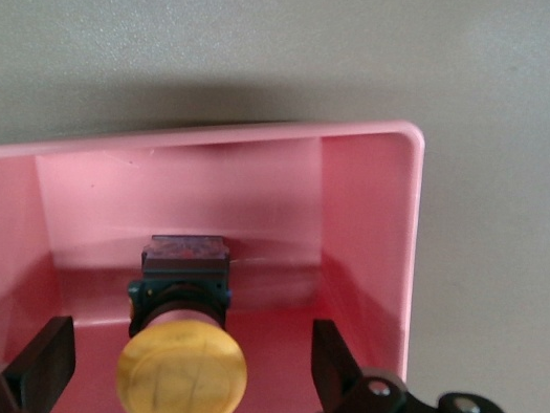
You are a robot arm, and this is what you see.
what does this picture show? a push-button switch with a dark body sits in a plastic container on a grey surface, with a black gripper's fingers reaching in from the bottom edge.
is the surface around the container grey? yes, it's grey
move needed by the fingertips to reach the pink bin at x=368, y=233, gripper frame right: 6.5 centimeters / up: 4.1 centimeters / back: 0.7 centimeters
What distance is the yellow button at x=180, y=379 from the robot's fingertips? about 4.8 centimeters
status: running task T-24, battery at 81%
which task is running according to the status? task T-24
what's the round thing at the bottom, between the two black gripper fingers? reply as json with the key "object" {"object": "yellow push button"}
